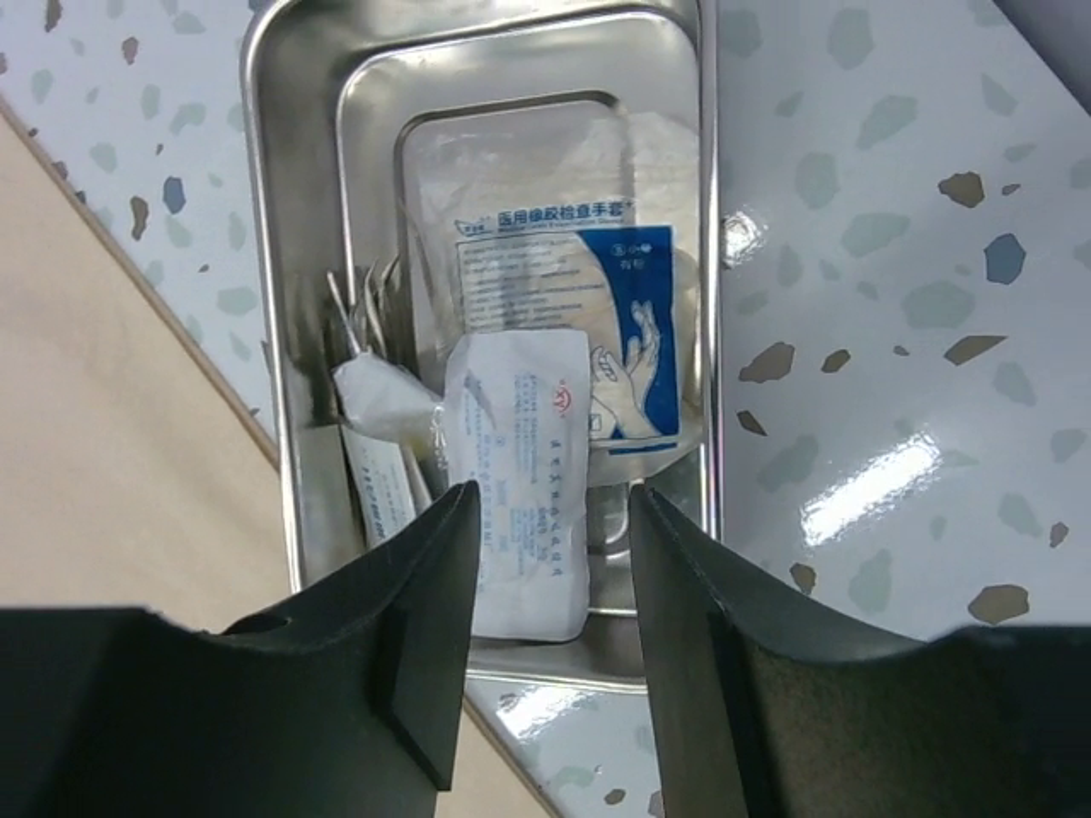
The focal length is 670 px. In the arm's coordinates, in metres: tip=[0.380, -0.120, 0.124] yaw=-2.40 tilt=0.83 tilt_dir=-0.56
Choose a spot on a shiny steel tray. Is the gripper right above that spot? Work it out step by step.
Shiny steel tray: pixel (343, 75)
Spot straight below the gripper: (627, 449)
Gap right in the picture ≈ -0.114 m
Gap up in the picture ≈ 0.141 m
Picture right, in the arm's axes = (cos(yaw), sin(yaw)) = (cos(-2.40), sin(-2.40)) = (-0.737, -0.675)
Picture up, in the arm's axes = (-sin(yaw), cos(yaw)) = (0.675, -0.737)
Move = gap right × picture right + gap up × picture up = -0.114 × (-0.737, -0.675) + 0.141 × (0.675, -0.737) = (0.179, -0.027) m
Target = tip + move = (0.380, -0.120) + (0.179, -0.027) = (0.559, -0.147) m
Distance to move = √(0.179² + (-0.027)²) = 0.181 m
Lined up (within 0.02 m)? 0.181 ≥ 0.02, so no
